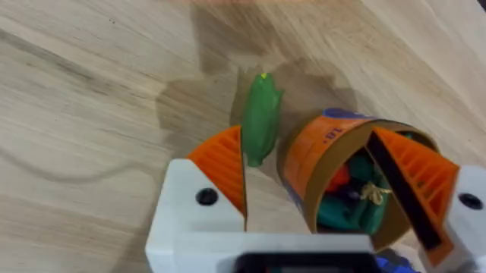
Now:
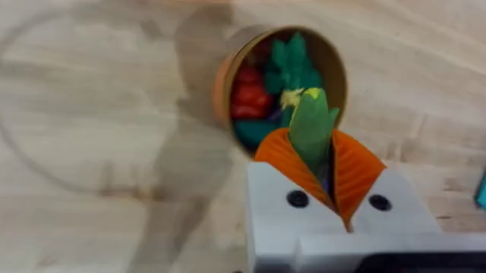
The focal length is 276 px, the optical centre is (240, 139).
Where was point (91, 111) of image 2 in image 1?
[170, 146]
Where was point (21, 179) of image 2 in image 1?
[74, 198]
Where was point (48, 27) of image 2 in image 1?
[162, 53]
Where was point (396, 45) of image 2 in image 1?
[464, 149]
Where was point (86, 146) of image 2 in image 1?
[151, 179]
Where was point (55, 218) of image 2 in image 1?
[93, 241]
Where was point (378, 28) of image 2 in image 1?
[457, 130]
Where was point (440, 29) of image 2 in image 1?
out of view
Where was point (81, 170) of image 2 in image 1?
[137, 201]
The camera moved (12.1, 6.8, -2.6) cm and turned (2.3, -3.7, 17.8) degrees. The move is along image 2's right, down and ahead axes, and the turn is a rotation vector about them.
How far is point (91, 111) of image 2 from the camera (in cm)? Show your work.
In image 1: (170, 146)
Lens distortion: small
With the camera's turn undone = (170, 146) rotated by (-2.3, 3.7, -17.8) degrees = (195, 175)
Parallax in x = 195 - 91 = 104 px
Pixels from centre = 195 - 240 = -45 px
Depth = (focal length * move right - pixels from centre * move ahead) / parallax = (276 * 12.1 - (-45) * (-2.6)) / 104 = (3339.6 - 117) / 104 = 3222.6 / 104 = 31.0 cm
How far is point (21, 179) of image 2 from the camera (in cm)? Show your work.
In image 1: (74, 198)
Lens distortion: small
With the camera's turn undone = (74, 198) rotated by (-2.3, 3.7, -17.8) degrees = (122, 252)
Parallax in x = 122 - 21 = 101 px
Pixels from centre = 122 - 240 = -118 px
Depth = (focal length * move right - pixels from centre * move ahead) / parallax = (276 * 12.1 - (-118) * (-2.6)) / 101 = (3339.6 - 306.8) / 101 = 3032.8 / 101 = 30.0 cm
